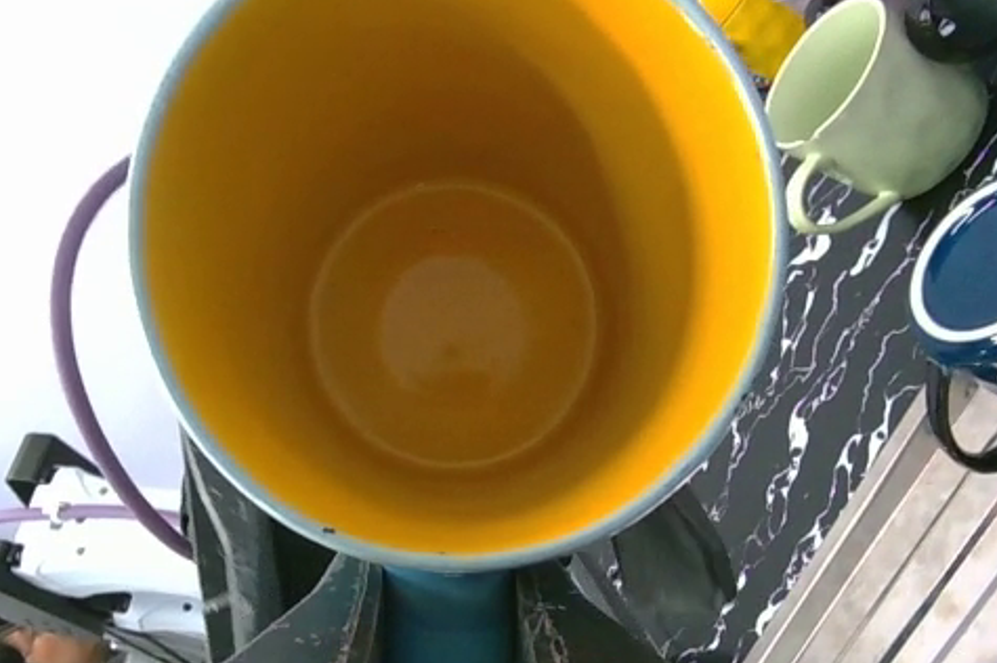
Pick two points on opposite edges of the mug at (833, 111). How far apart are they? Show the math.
True size ≈ 11.0 cm
Edge pixels: (782, 69), (929, 188)
Size in the image = sqrt((929 - 782)^2 + (188 - 69)^2) = 189 px
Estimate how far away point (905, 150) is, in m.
0.444
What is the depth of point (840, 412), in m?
0.477
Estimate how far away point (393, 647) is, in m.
0.092
